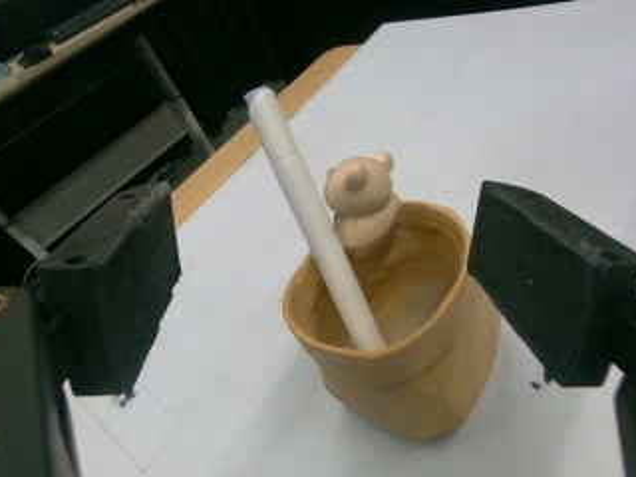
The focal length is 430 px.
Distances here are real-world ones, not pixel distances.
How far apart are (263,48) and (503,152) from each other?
86.54 inches

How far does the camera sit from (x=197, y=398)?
24.0 cm

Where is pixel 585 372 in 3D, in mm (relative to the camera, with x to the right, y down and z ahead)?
(48, 24, 78)

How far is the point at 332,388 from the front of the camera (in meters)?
0.183

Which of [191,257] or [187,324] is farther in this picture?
[191,257]

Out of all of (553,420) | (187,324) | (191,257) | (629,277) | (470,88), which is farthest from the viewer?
(470,88)

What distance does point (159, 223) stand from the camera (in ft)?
0.320

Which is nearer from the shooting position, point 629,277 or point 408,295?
point 629,277

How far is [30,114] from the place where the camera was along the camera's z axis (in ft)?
4.439

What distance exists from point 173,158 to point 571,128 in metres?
2.049

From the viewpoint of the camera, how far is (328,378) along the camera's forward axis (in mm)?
173

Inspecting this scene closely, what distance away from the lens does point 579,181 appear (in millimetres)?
260

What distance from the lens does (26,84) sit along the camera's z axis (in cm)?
89.6

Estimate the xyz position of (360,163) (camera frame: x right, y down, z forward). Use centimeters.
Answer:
(1.6, -2.8, 16.5)

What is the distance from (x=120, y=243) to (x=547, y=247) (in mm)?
80

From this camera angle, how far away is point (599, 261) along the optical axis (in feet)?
0.237

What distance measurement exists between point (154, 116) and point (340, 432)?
5.517 feet
